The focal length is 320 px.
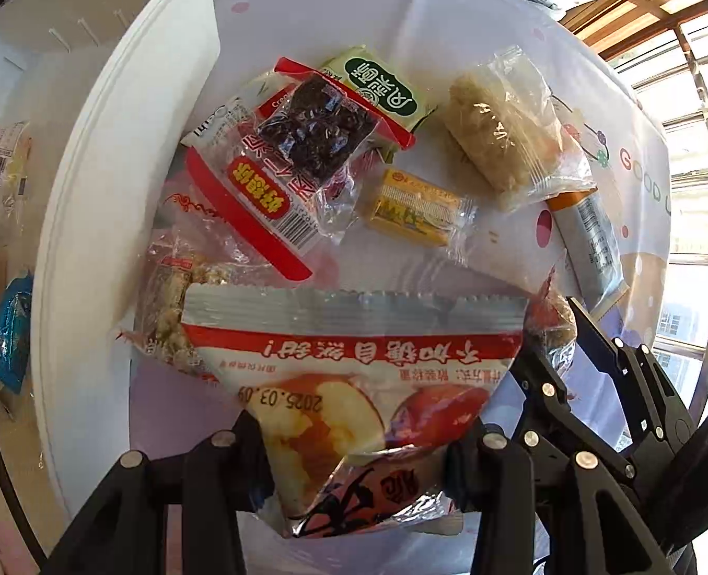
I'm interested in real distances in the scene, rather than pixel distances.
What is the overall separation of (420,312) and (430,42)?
190 millimetres

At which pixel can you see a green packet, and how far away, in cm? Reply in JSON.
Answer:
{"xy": [383, 86], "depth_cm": 14.3}

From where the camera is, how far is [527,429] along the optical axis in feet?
0.37

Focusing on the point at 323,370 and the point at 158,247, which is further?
the point at 158,247

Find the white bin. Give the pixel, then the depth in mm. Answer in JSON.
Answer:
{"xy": [111, 154], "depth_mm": 84}

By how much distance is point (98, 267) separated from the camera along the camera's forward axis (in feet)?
0.32

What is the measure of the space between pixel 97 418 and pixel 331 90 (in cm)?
18.4

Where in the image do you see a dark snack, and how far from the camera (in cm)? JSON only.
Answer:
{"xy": [315, 133], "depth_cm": 12.5}

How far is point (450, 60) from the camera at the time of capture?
165mm

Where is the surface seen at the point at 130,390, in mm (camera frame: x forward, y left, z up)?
(148, 132, -59)

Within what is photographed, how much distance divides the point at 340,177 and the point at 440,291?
0.267ft

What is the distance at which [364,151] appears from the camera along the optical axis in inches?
5.51

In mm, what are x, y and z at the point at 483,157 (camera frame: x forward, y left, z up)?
(149, -67, 68)

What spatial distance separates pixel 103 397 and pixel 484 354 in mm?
161

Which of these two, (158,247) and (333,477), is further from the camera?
(158,247)

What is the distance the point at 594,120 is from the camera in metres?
0.19

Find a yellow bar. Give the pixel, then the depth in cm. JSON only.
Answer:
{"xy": [414, 206], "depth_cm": 14.8}

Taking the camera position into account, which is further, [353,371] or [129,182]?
[129,182]

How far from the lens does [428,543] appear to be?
18.6 cm

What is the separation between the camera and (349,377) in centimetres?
7.8

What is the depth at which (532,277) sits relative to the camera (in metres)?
0.18
